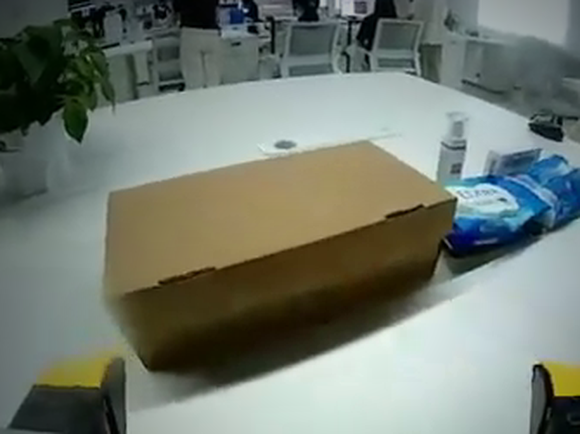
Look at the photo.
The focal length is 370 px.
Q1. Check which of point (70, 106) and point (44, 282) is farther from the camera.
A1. Point (70, 106).

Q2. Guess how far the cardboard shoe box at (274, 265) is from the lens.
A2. 25.8cm.

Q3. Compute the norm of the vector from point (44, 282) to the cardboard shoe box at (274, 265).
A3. 30.1cm.

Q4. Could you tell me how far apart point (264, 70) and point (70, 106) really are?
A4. 282.1cm.

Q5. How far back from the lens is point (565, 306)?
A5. 29.0cm.

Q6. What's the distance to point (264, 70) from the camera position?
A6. 304.7cm.

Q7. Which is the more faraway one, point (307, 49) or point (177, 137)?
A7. Point (307, 49).

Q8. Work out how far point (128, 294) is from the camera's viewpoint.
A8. 22.2cm.

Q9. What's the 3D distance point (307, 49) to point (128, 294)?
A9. 271.3cm.

